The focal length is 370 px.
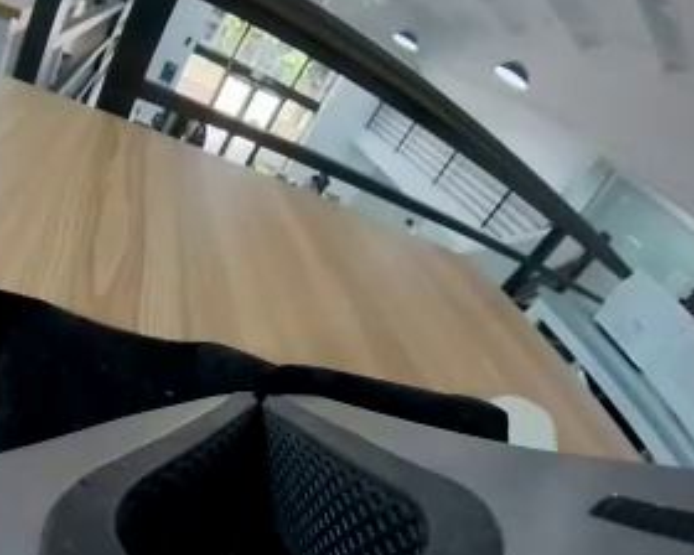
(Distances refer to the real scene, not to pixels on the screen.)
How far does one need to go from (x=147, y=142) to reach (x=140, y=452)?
0.425 m

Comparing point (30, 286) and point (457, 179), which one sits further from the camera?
point (457, 179)

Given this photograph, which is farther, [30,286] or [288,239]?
[288,239]

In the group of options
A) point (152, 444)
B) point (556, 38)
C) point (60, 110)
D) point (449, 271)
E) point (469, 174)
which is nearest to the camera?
point (152, 444)

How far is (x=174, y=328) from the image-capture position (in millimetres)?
228

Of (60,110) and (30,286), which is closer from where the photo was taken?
(30,286)

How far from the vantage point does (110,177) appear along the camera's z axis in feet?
0.971

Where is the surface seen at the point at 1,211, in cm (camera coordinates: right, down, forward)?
(-23.3, -3.7, 18.5)

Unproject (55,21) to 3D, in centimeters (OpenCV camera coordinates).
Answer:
(-39.1, -35.4, 34.1)

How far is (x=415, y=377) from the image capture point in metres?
0.369

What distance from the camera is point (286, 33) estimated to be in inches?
19.85

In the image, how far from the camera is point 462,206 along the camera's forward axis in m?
6.461

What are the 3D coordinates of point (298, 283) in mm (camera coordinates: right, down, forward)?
(-46, 7, 367)

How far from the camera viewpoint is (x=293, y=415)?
103 millimetres

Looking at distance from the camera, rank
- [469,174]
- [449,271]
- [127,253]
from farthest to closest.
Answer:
[469,174]
[449,271]
[127,253]

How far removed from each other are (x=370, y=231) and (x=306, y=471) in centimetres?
54.3

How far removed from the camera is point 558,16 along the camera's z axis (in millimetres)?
4330

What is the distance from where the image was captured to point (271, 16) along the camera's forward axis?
18.55 inches

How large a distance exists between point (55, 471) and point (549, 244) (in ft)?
5.063

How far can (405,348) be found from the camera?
400 mm

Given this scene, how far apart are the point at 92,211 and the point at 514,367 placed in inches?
22.21

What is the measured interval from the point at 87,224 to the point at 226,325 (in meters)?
0.133

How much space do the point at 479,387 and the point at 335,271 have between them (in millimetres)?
210
